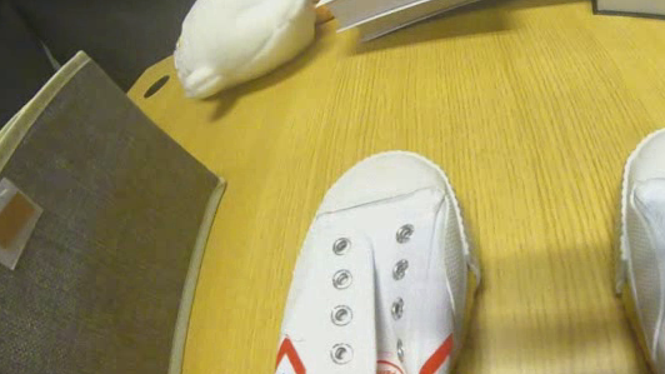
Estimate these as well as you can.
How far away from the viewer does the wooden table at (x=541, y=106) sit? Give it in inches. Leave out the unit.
9.3
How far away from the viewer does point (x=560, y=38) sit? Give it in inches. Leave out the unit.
10.6
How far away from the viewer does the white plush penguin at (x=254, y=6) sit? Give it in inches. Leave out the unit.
15.1
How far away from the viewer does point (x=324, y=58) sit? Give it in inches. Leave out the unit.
16.2
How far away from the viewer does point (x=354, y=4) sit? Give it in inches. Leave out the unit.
13.1
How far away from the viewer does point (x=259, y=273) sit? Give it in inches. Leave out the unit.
10.6
